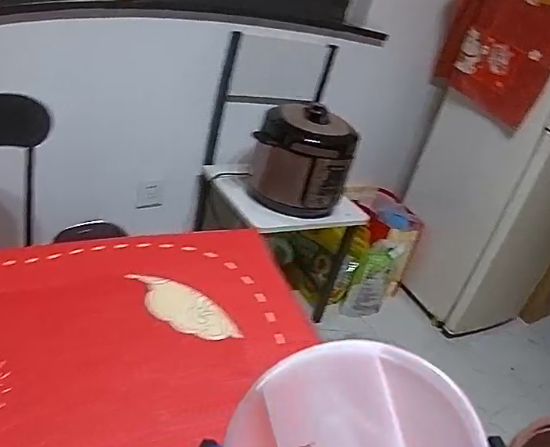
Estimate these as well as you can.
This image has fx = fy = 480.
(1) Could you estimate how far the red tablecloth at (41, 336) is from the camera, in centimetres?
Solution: 41.9
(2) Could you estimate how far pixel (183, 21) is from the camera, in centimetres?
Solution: 124.3
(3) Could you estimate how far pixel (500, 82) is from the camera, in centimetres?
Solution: 141.5
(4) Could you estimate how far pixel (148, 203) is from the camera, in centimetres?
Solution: 152.5
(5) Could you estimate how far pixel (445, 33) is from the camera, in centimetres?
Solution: 164.9
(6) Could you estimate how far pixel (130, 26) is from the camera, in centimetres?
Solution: 117.7
